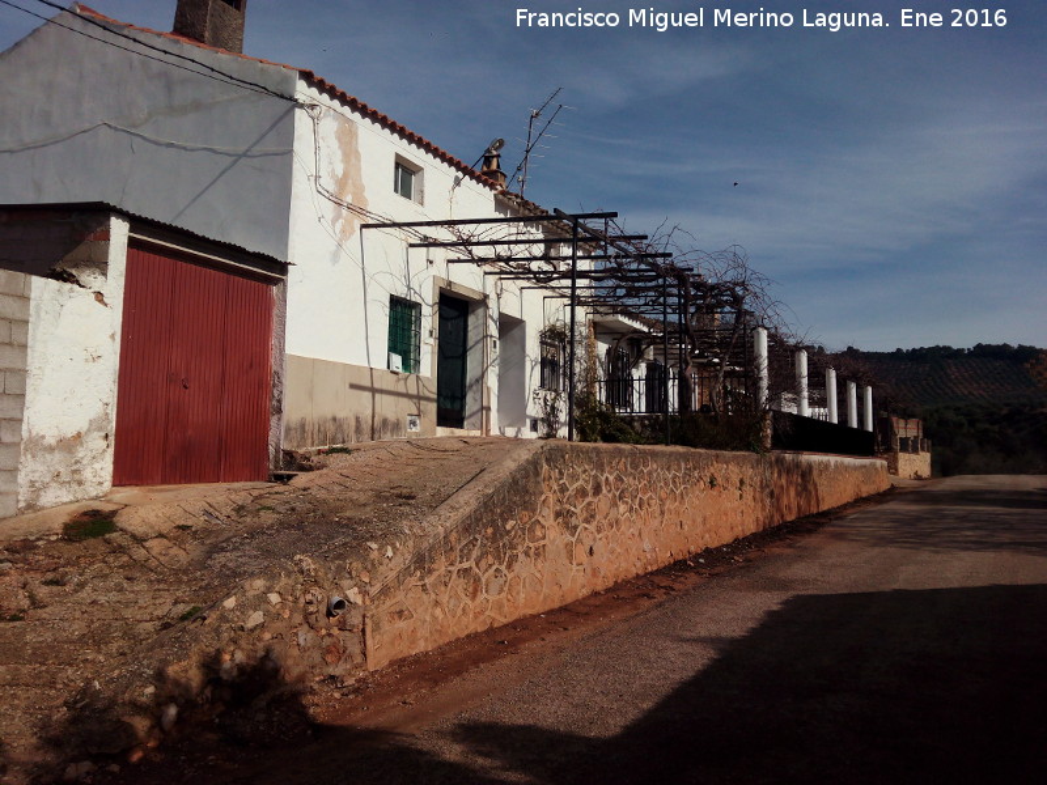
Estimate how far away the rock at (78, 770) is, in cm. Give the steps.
Endpoints: (62, 774), (94, 770)
Actual span: about 13.7 cm
Apparent span = sqrt((94 - 62)^2 + (774 - 770)^2) = 32 px
Focal length: about 840 px
Distance = focal length * actual span / apparent span = 840 * 13.7 / 32 = 359.6 cm
